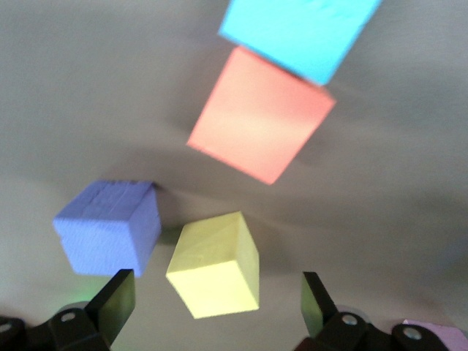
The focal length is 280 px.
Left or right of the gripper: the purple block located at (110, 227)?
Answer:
left
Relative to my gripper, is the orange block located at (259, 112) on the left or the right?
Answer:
right
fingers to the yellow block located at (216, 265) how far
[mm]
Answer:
54
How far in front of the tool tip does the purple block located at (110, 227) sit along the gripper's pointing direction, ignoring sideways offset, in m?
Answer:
0.05
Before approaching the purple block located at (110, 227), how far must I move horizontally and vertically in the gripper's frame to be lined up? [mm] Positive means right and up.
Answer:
(-84, 21)
